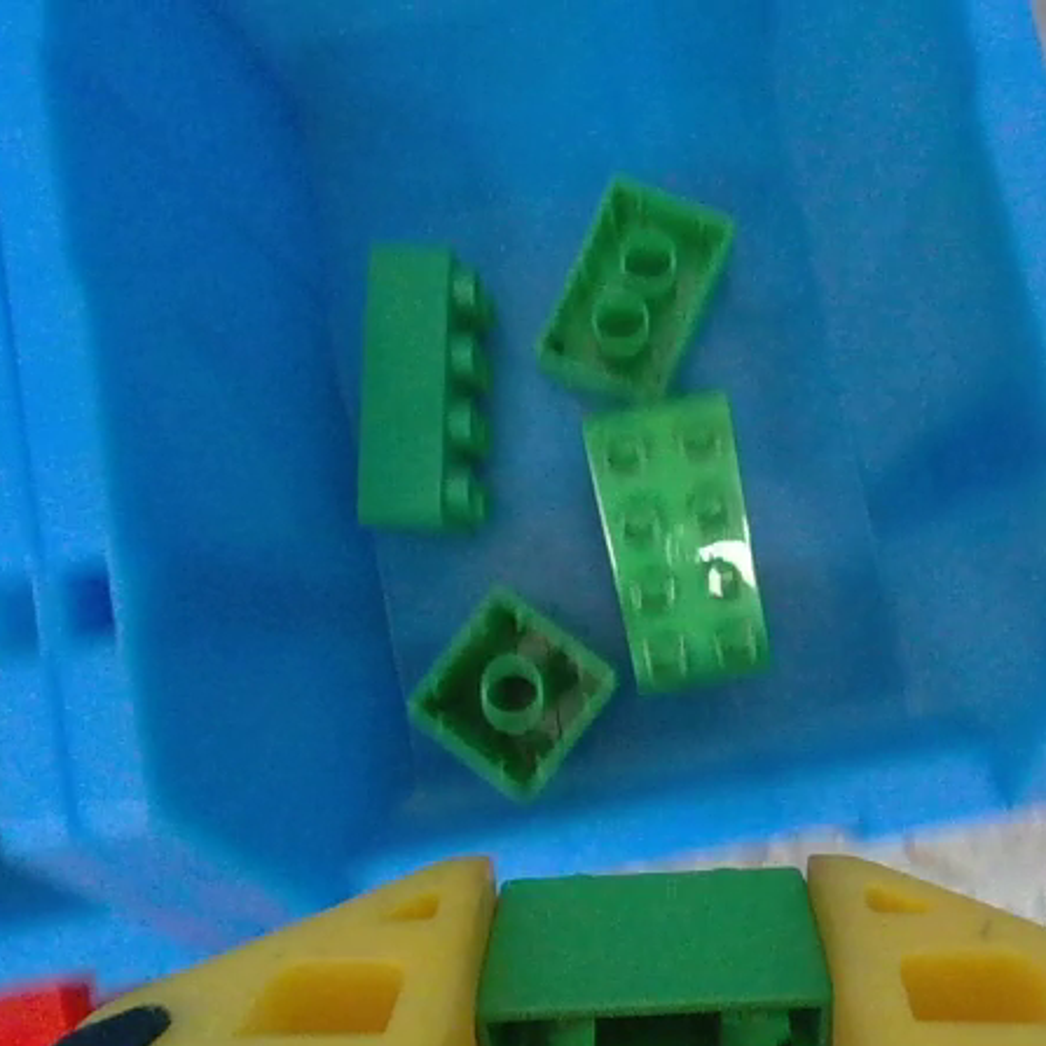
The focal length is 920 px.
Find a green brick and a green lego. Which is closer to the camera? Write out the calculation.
Green brick: pixel (663, 462), depth ≈ 19.7 cm
Green lego: pixel (625, 321), depth ≈ 22.3 cm
Depths: 19.7 < 22.3
Closer to the camera: green brick
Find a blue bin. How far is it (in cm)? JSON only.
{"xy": [204, 162], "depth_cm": 18.0}
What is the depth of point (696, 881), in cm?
8.2
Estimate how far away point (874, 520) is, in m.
0.224
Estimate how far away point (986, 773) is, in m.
0.172
